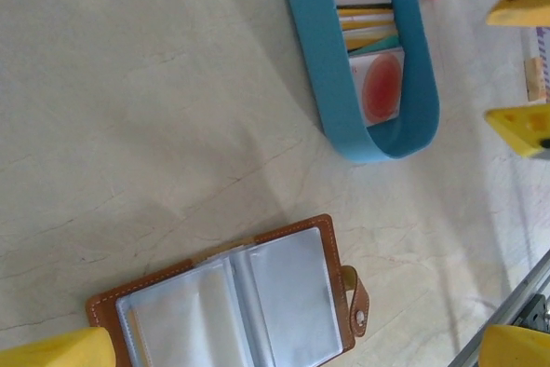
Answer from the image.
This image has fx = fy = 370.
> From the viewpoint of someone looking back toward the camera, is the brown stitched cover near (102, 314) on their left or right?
right
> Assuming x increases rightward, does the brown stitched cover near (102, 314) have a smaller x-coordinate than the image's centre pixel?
yes
